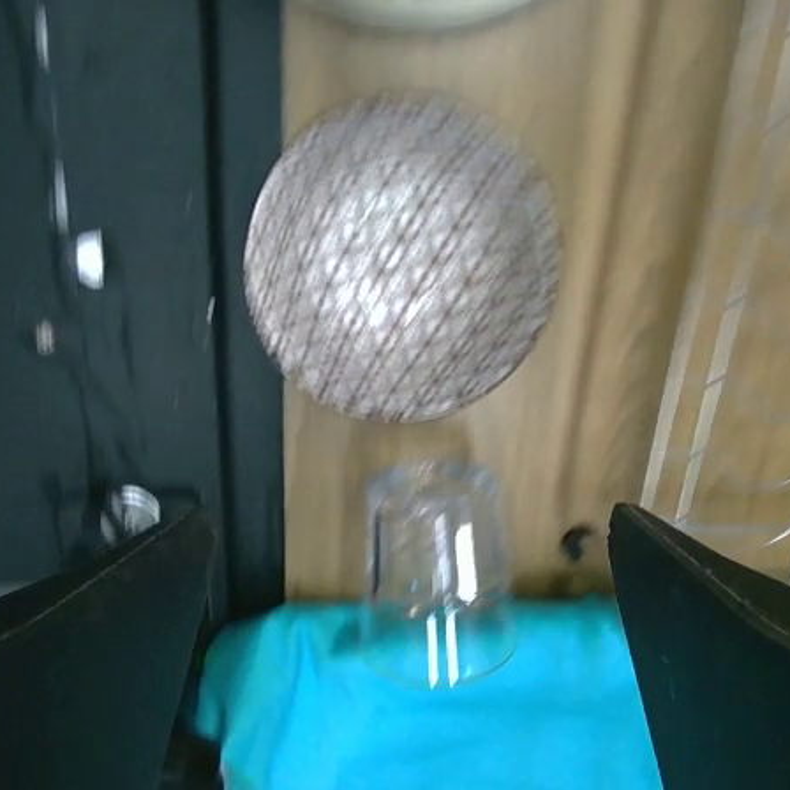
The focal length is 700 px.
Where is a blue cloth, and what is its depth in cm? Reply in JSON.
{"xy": [524, 757], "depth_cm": 43.3}
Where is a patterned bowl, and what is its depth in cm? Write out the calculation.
Location: (364, 233)
Opposite edges: (401, 96), (401, 420)
Size in pixels = 420 - 96 = 324 px
Actual size ≈ 11.9 cm
Depth = focal length × actual size / size in pixels = 700 × 11.9 / 324 = 25.7 cm
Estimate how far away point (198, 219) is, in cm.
31.4
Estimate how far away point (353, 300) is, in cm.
26.5
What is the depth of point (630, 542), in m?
0.132
